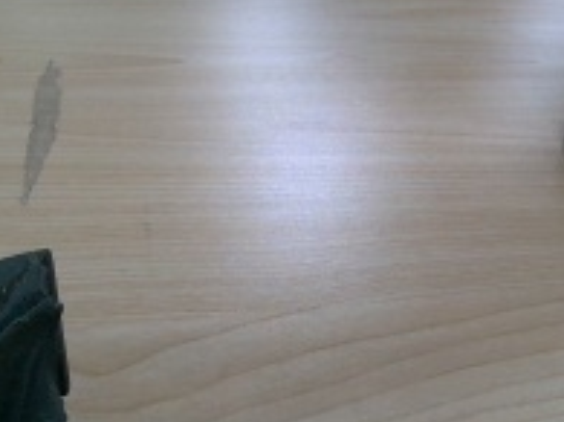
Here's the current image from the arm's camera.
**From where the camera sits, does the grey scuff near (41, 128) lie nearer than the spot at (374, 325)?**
no

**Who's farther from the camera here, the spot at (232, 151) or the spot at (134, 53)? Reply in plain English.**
The spot at (134, 53) lies farther out.

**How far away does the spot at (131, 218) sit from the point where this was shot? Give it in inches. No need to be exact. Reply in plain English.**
7 inches.

